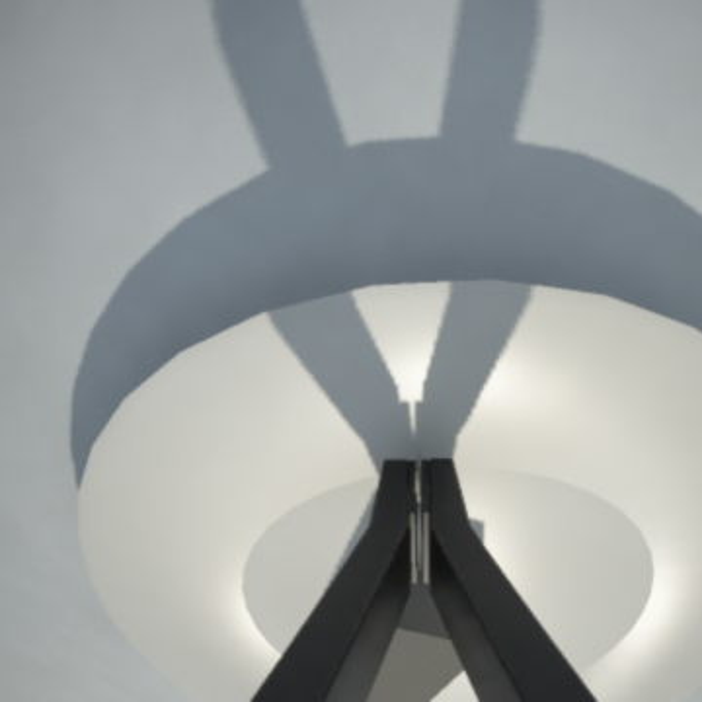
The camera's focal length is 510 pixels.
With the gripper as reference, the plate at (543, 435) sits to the right.
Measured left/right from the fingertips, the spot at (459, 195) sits 0.8 centimetres right.
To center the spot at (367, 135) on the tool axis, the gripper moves 0.9 centimetres left and 8.0 centimetres up.
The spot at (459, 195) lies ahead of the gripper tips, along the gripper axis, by 0.5 centimetres.
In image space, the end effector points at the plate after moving up.
